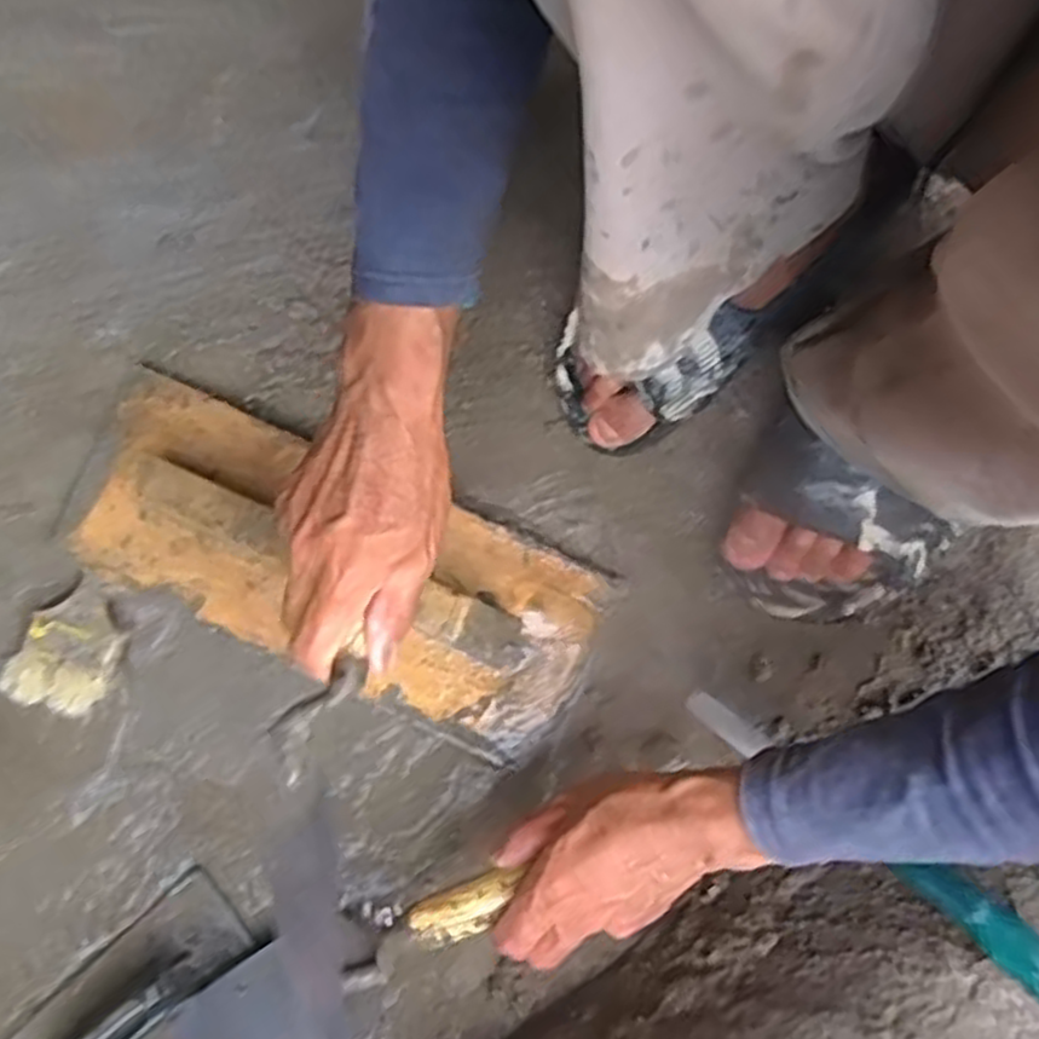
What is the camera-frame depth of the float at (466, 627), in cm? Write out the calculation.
Edge pixels: (105, 461), (578, 680)
Real size parallel to the image plane ≈ 37.4 cm
Size in pixels = √((578 − 105)² + (680 − 461)²) = 521 px
Focal length ≈ 890 px
Depth = focal length × real size / size in pixels = 890 × 37.4 / 521 = 63.9 cm
